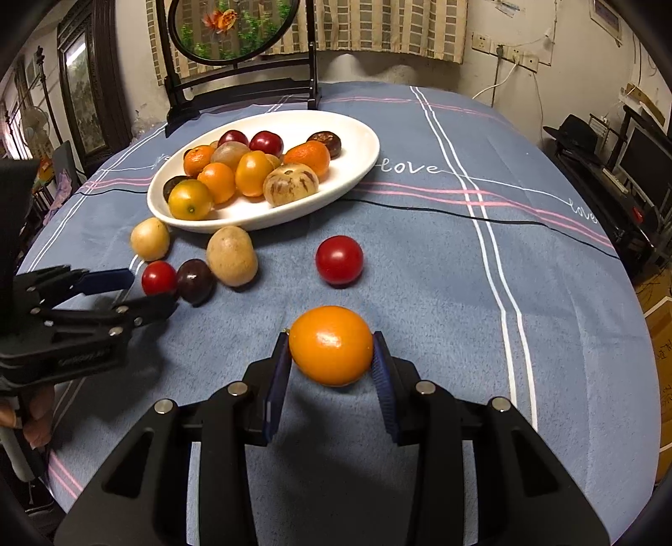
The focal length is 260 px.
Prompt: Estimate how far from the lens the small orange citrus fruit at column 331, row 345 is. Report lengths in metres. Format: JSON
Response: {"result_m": 0.099}

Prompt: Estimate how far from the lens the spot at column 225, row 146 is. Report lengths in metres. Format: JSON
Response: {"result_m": 0.219}

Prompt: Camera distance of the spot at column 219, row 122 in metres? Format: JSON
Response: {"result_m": 0.407}

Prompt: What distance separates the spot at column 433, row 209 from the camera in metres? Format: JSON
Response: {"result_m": 0.209}

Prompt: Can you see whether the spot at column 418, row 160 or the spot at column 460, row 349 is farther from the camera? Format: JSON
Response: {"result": "spot at column 418, row 160"}

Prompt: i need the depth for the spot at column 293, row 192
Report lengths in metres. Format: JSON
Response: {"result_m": 0.189}

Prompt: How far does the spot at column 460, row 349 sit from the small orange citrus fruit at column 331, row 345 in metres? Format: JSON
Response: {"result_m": 0.086}

